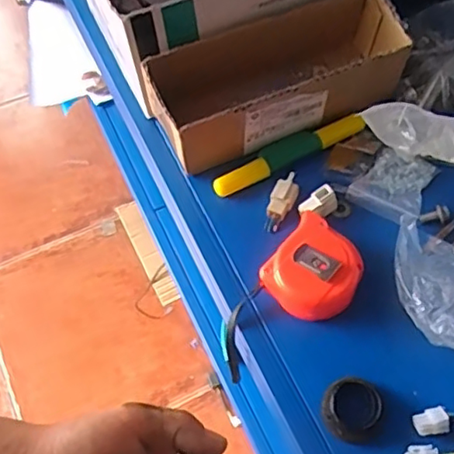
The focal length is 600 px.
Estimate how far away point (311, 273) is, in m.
0.433
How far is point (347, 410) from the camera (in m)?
0.406
